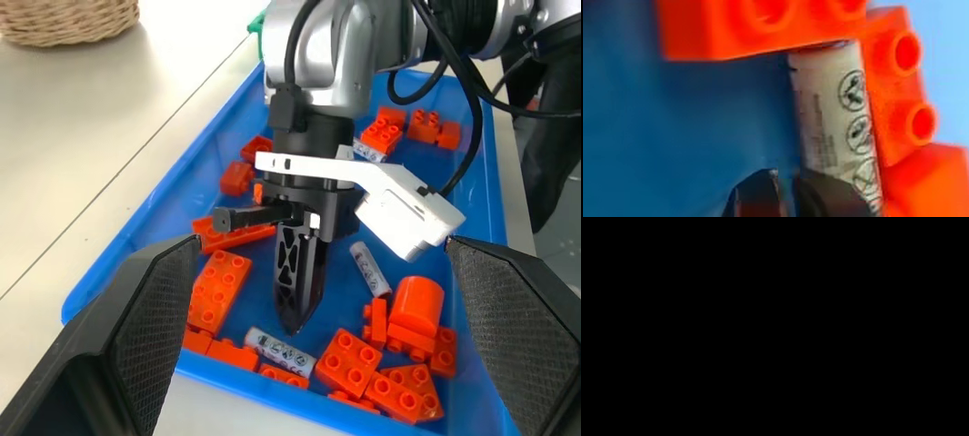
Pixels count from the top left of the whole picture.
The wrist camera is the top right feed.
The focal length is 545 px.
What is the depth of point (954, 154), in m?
0.118
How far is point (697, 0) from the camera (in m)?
0.083
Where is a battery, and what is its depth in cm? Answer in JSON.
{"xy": [836, 124], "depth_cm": 10.6}
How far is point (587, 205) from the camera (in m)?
0.094
